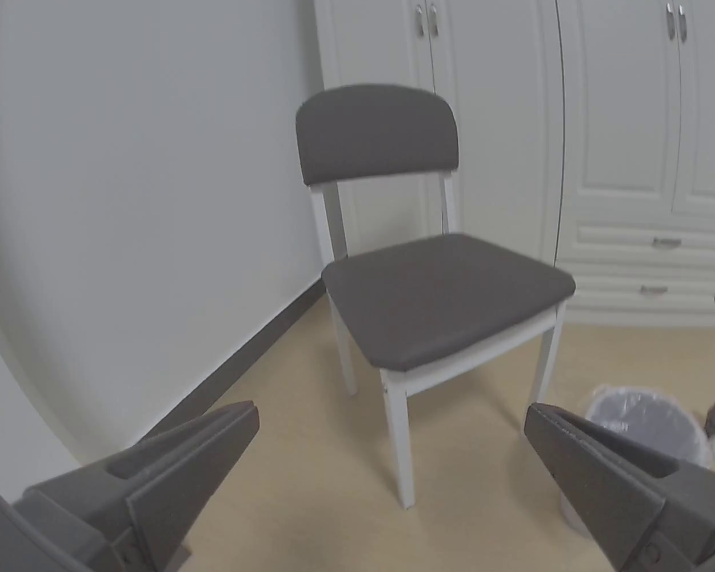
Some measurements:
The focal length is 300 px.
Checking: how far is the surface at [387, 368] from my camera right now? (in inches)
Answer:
13.7
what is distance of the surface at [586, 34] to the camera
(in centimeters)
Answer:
51.4
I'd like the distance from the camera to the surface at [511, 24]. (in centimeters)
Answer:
59.7
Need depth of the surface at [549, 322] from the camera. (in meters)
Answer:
0.460
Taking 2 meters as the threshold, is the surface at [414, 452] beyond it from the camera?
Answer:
no
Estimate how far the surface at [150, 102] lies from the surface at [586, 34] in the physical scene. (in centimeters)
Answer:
122.9
